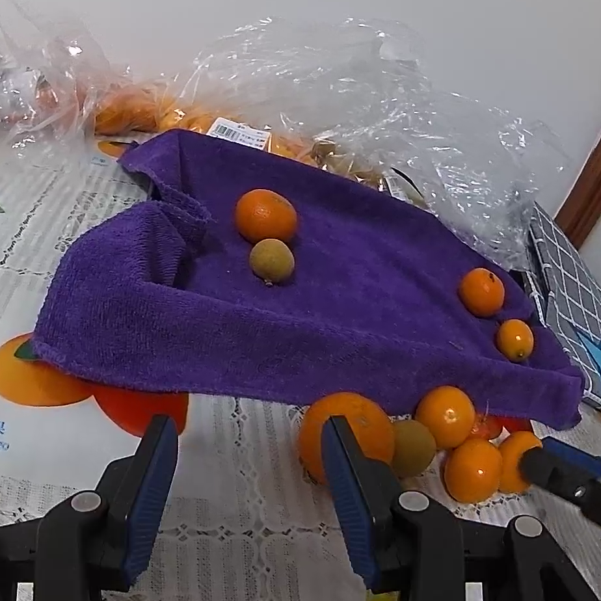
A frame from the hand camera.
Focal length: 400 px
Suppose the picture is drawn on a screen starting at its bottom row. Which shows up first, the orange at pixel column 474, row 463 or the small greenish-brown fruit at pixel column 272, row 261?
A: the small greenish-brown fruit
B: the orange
B

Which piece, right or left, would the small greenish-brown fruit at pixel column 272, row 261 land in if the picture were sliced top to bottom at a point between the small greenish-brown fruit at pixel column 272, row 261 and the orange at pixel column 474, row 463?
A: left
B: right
A

